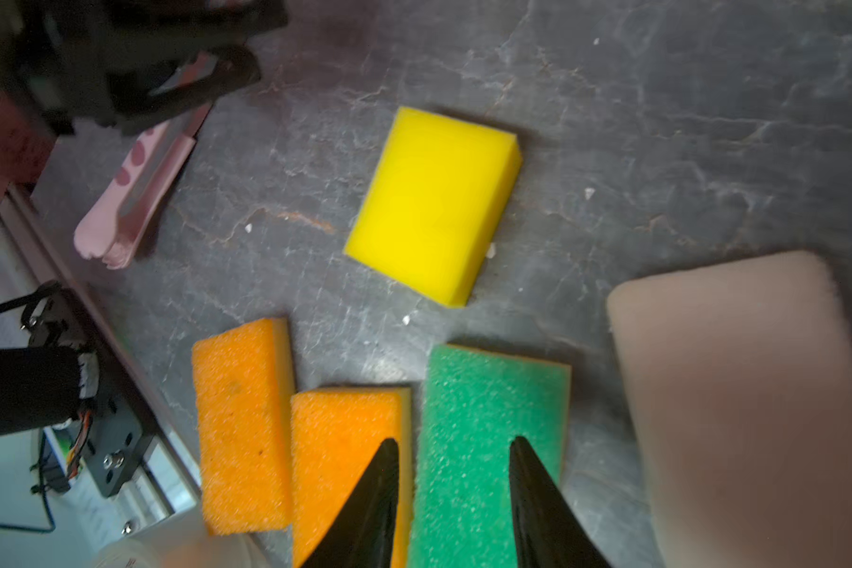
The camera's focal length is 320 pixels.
**If one person said the green sponge at column 493, row 397 is left of the small yellow sponge at column 241, row 361 and another said the small yellow sponge at column 241, row 361 is left of the green sponge at column 493, row 397, which claim would be right, the second claim or the first claim?**
the second claim

**A bar sliding in from the left side of the image would reach which one last, the green sponge at column 493, row 397 or the small yellow sponge at column 241, row 361?**
the green sponge

